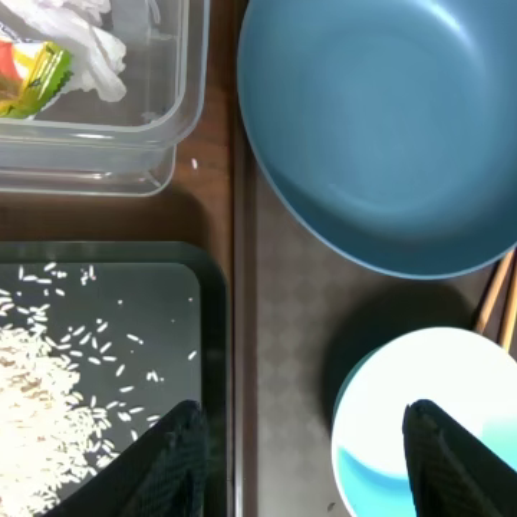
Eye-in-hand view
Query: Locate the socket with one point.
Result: No socket in view, so I can't say.
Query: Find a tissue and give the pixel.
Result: 75,29
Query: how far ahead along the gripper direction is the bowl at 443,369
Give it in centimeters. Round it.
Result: 16 cm
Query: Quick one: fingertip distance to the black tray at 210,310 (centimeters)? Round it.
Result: 17 cm
